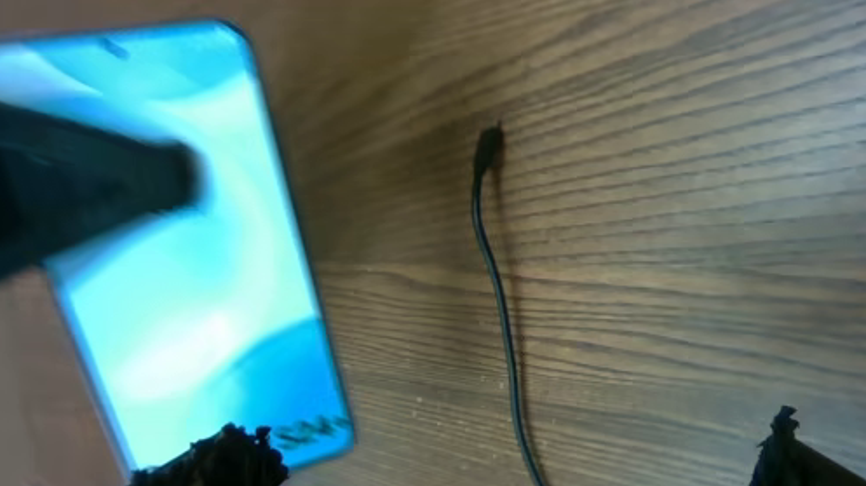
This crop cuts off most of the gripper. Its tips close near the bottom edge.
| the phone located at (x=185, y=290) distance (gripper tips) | 5.5 inches. |
